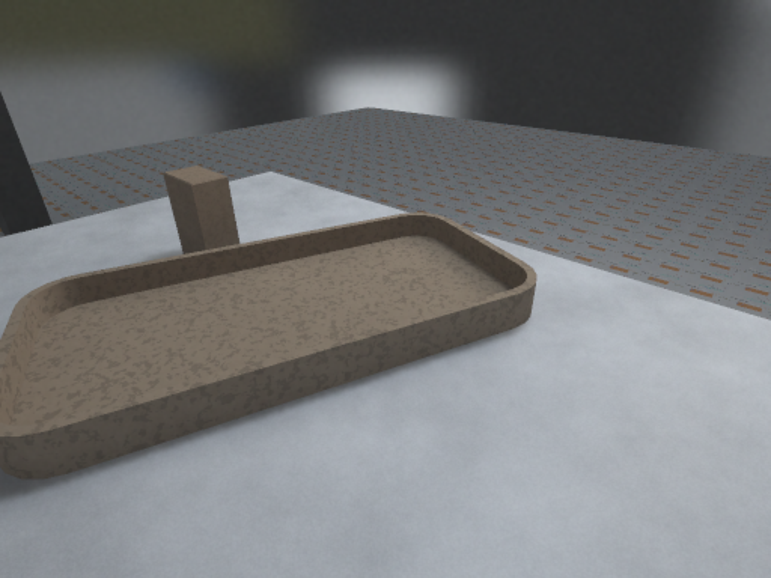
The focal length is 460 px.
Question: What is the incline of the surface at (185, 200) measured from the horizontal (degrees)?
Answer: 90

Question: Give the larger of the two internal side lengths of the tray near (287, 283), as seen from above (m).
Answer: 0.245

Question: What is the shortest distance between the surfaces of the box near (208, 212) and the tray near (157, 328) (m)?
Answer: 0.011

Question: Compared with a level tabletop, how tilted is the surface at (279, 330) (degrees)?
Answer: 0

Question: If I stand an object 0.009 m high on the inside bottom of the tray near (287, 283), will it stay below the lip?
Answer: Yes

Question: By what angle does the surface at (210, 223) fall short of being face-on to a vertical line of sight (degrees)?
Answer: 90

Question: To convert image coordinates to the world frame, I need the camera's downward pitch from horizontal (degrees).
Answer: 29

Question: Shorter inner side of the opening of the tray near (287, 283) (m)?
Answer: 0.121

